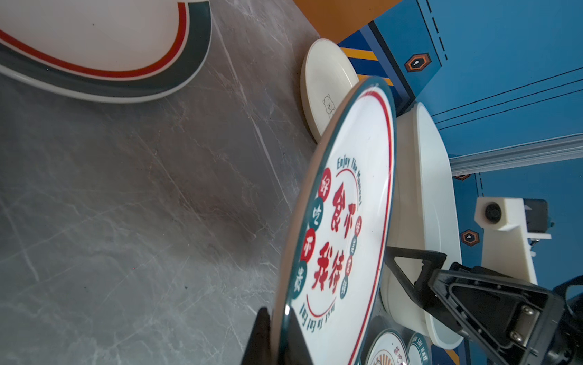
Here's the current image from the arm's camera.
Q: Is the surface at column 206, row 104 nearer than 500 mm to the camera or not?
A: Yes.
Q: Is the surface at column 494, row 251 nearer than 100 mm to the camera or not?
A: No.
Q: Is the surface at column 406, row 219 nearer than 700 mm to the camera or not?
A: Yes.
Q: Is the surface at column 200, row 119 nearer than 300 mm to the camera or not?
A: Yes.
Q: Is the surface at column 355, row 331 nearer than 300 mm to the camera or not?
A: Yes.
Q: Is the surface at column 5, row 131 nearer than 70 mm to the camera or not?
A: No.
